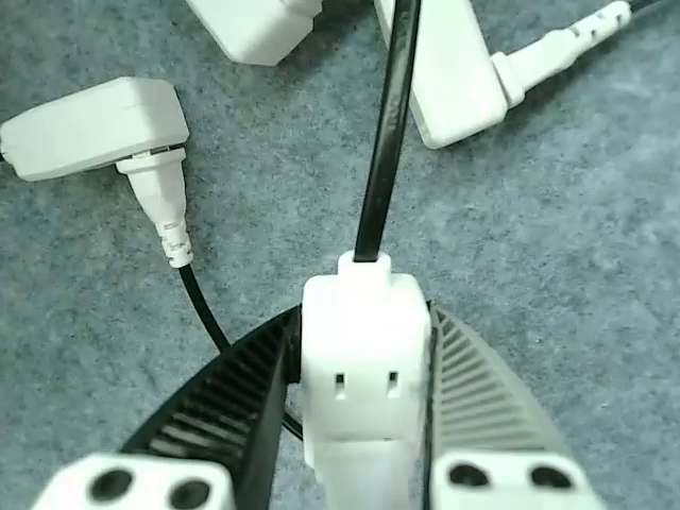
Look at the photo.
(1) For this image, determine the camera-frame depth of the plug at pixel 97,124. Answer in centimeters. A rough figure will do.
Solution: 14 centimeters.
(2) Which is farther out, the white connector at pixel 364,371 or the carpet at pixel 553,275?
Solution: The carpet.
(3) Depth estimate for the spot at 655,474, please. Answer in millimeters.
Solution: 175 millimeters.
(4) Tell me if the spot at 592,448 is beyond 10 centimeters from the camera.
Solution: Yep.
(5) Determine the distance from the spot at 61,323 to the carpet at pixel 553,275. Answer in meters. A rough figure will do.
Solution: 0.19 meters.
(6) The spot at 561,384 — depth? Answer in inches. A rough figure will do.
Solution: 7 inches.
